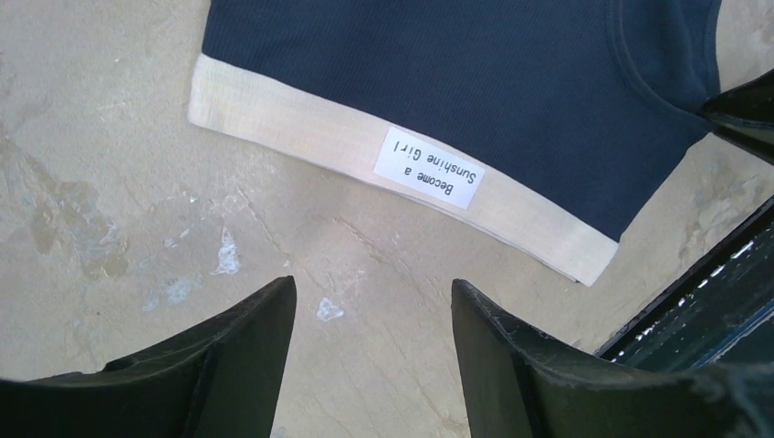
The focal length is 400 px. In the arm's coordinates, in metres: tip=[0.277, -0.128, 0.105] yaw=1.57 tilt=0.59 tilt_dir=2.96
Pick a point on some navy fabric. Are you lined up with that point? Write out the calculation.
Navy fabric: at (559, 87)
Spot straight below the gripper: (360, 219)
Offset right in the image ≈ 0.118 m
Offset up in the image ≈ 0.079 m
Image right, in the arm's axes = (cos(yaw), sin(yaw)) = (cos(1.57), sin(1.57)) = (0.001, 1.000)
Image up, in the arm's axes = (-sin(yaw), cos(yaw)) = (-1.000, 0.001)
Move = offset right · image right + offset up · image up = 0.118 · (0.001, 1.000) + 0.079 · (-1.000, 0.001) = (-0.079, 0.118) m
Goal = tip + move = (0.277, -0.128) + (-0.079, 0.118) = (0.198, -0.010) m
Distance to move = √((-0.079)² + 0.118²) = 0.142 m
Lined up (within 0.02 m)? 0.142 ≥ 0.02, so no
